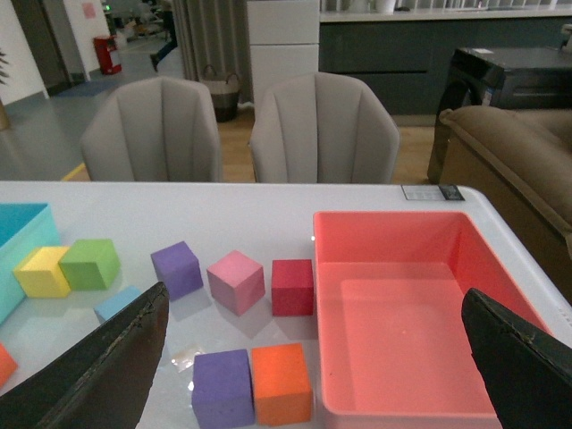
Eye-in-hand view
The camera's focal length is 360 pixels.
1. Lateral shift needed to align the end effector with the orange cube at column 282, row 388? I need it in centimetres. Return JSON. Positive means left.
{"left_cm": 1.2}
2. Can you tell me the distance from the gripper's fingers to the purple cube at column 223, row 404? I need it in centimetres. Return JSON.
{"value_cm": 32.3}
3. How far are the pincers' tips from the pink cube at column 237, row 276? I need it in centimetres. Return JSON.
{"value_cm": 43.3}
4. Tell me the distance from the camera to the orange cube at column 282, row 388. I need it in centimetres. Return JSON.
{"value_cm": 37.1}
